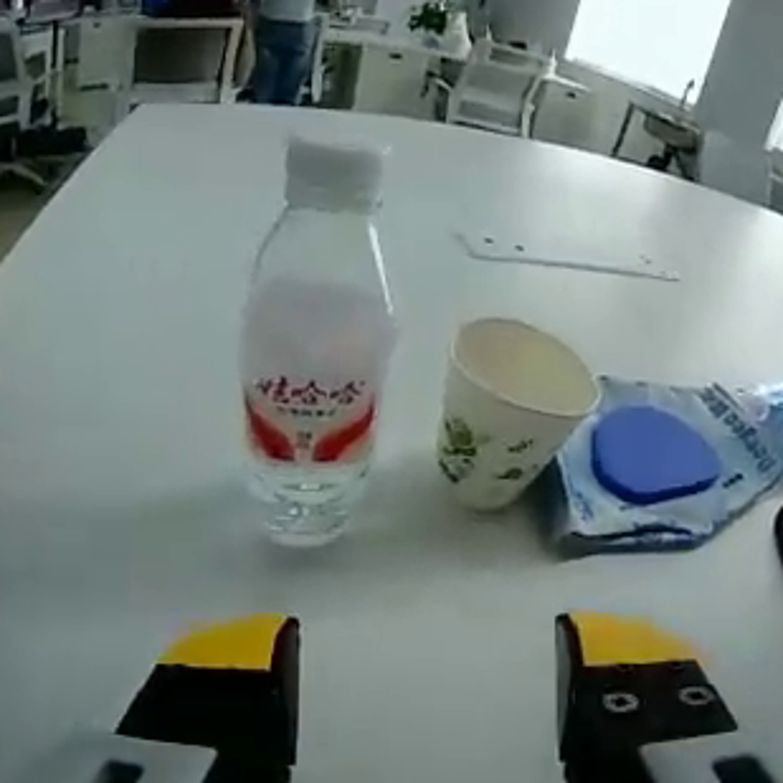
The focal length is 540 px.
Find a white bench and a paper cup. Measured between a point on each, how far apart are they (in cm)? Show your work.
White bench: pixel (112, 318), depth: about 32.6 cm
Paper cup: pixel (505, 411), depth: about 22.3 cm
Gap across the image: about 26.1 cm
Depth gap = 32.6 - 22.3 = 10.3 cm
Distance = sqrt(gap across the image^2 + depth gap^2) = sqrt(26.1^2 + 10.3^2) = 28.1 cm
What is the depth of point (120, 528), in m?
0.215
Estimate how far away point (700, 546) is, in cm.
28.4
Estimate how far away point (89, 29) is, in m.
3.296
